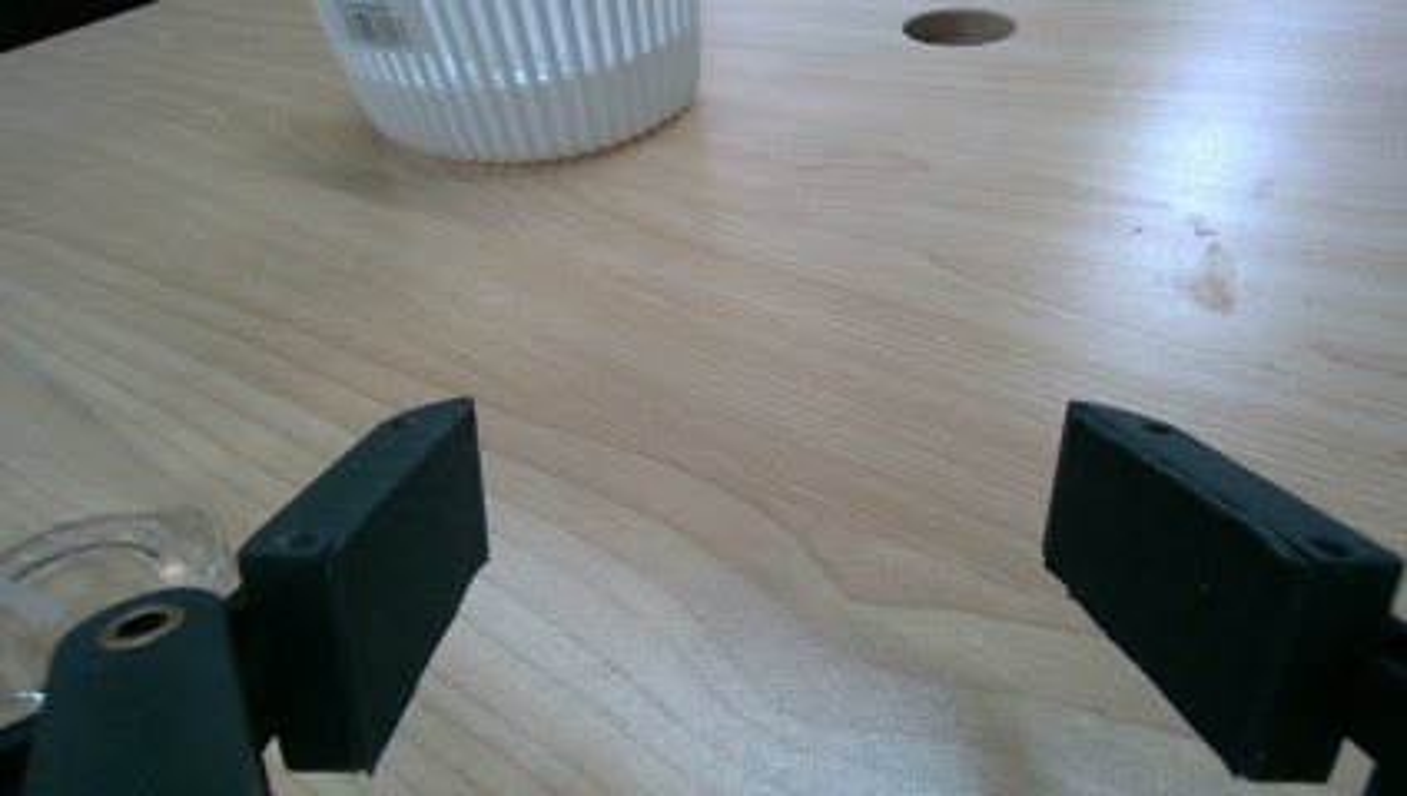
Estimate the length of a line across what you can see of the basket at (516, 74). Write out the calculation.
Real size ≈ 13.2 cm
Edge pixels: (350, 81), (698, 81)
Size in pixels = 698 − 350 = 348 px
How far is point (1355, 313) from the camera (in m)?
0.18
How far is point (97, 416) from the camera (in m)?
0.19
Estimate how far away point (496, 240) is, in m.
0.24
